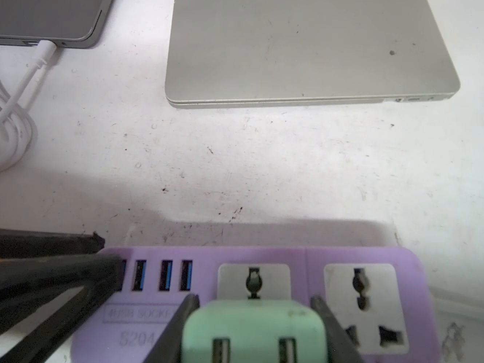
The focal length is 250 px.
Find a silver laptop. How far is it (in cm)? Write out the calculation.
Pixel: (317, 29)
Opposite edges: (171, 29), (437, 29)
Apparent size = 437 - 171 = 266 px
Physical size ≈ 21.4 cm
Depth = focal length · physical size / apparent size = 250 · 21.4 / 266 = 20.1 cm
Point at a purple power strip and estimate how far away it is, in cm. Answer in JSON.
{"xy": [115, 339], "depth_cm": 10.7}
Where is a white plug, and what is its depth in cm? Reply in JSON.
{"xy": [363, 299], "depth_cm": 11.2}
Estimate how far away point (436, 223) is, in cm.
15.6
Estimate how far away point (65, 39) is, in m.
0.193
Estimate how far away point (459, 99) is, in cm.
18.9
